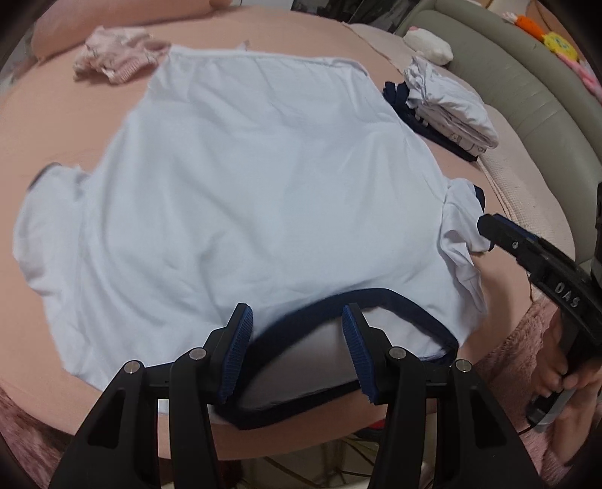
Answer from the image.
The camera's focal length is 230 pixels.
Input: Is the distance from the camera to the point at column 170, row 299 smaller than the distance from the camera to the point at column 298, row 156?
Output: Yes
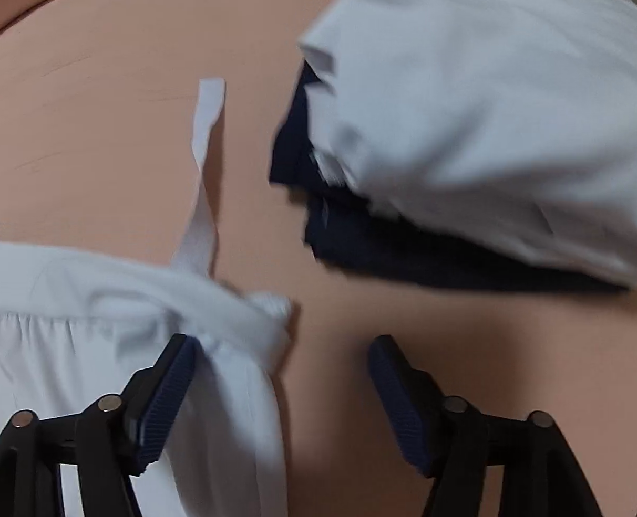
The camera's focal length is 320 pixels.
Input: Is the distance from the camera to the point at column 277, row 469 smaller than the distance from the camera to the point at column 419, row 305?
Output: Yes
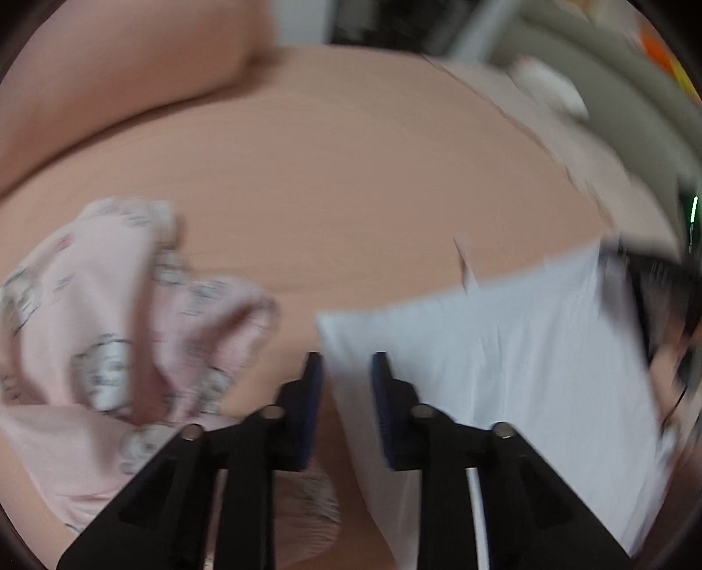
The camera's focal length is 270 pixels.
Input: Is the distance from the camera to the point at column 365, row 208 smaller than the distance from the camera to the point at column 381, row 146?
Output: Yes
